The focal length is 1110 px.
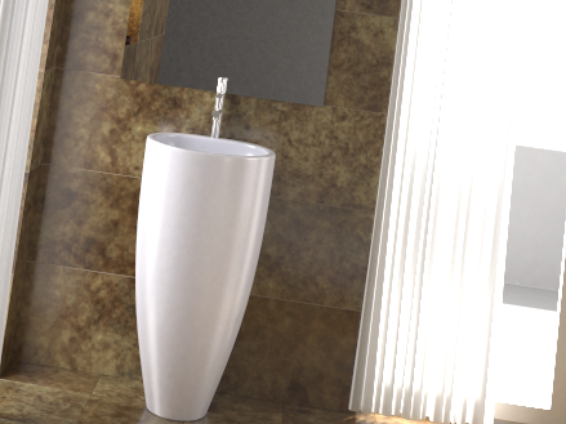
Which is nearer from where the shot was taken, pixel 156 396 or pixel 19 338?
pixel 156 396

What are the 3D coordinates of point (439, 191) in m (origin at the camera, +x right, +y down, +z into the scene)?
(0.57, -0.08, 4.26)

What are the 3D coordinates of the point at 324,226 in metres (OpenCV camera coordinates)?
(0.15, 0.04, 4.33)

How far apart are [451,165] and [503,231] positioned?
30 cm

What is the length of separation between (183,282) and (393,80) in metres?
1.05

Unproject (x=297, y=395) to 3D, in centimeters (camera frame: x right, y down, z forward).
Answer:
(5, 63, 444)

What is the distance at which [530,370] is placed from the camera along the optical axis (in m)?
5.40

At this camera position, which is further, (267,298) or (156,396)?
(267,298)

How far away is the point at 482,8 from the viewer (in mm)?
4179

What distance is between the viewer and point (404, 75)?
13.7ft

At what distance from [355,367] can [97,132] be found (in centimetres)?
125

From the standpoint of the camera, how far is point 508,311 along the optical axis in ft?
20.9

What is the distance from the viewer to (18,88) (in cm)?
350

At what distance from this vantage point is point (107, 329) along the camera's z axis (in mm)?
4403

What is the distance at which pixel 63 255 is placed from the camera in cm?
436

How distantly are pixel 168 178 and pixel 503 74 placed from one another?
1.31 metres

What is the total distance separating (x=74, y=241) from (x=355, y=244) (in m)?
1.04

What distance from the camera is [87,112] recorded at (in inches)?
168

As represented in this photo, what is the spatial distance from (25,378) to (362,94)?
1564 mm

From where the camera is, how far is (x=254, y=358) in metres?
4.42
